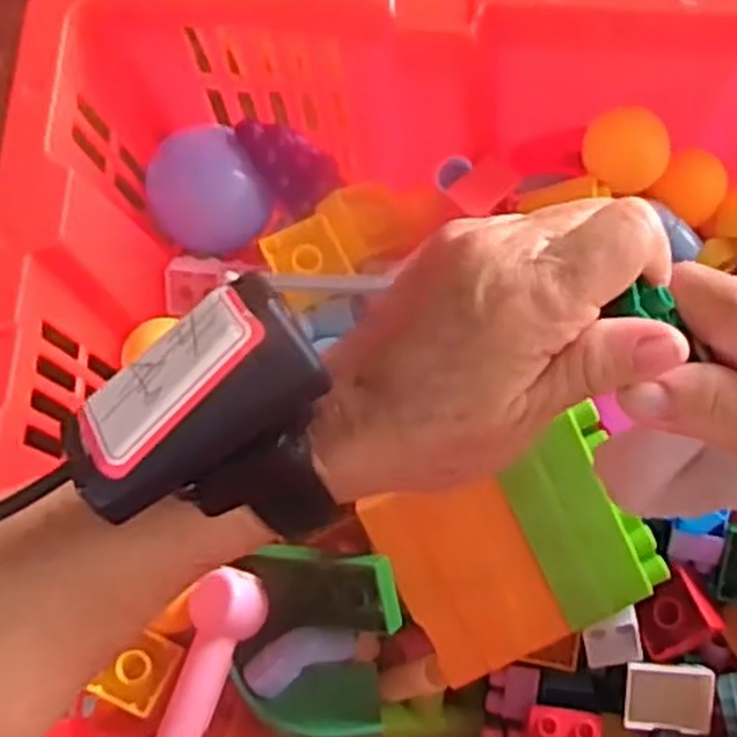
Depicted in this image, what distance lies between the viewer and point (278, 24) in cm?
41.3

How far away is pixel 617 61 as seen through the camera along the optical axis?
40.6 centimetres

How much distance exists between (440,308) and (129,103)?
9.43 inches

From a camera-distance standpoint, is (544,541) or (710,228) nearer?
(544,541)

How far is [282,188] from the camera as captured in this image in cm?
44.4

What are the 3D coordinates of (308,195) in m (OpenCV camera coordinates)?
(-0.026, -0.078, 0.441)

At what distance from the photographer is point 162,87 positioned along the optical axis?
17.41 inches

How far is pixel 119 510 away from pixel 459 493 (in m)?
0.15

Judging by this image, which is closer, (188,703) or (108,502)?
(108,502)

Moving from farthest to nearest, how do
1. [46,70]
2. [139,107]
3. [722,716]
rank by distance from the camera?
[139,107], [46,70], [722,716]

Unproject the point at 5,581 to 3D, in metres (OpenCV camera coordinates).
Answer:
(-0.101, 0.060, 0.267)

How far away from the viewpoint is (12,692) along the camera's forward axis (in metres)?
0.27

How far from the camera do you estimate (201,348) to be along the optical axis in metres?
0.24

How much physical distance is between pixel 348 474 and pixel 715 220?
244 millimetres

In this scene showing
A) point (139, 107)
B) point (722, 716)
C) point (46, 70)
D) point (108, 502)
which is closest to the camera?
point (108, 502)

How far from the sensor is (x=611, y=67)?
1.346ft

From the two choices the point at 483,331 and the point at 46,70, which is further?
the point at 46,70

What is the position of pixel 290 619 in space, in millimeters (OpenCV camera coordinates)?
(-33, 105, 383)

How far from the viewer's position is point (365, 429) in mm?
270

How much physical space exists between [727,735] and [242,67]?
1.163 feet

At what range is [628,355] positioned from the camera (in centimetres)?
25.0

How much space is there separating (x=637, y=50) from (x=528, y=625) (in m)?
0.25

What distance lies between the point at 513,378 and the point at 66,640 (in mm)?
150
